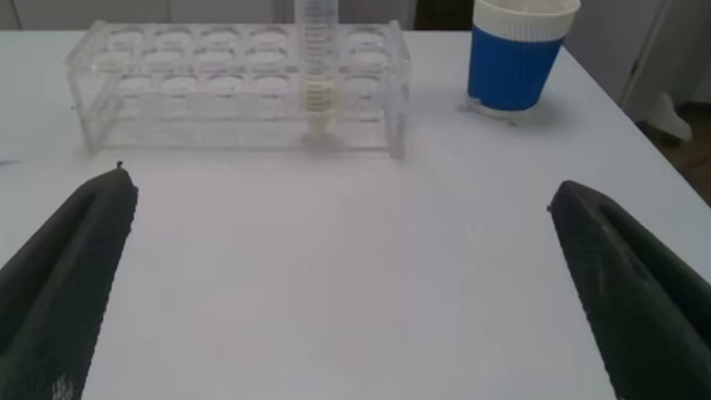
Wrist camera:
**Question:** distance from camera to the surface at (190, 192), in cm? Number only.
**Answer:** 37

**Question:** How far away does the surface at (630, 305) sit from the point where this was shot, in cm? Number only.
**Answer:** 10

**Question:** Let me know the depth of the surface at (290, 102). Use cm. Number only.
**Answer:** 40

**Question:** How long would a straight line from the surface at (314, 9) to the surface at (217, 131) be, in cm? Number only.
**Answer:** 12

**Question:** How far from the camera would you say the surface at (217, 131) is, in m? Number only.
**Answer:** 0.41

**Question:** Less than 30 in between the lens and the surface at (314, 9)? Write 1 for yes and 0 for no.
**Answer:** 1

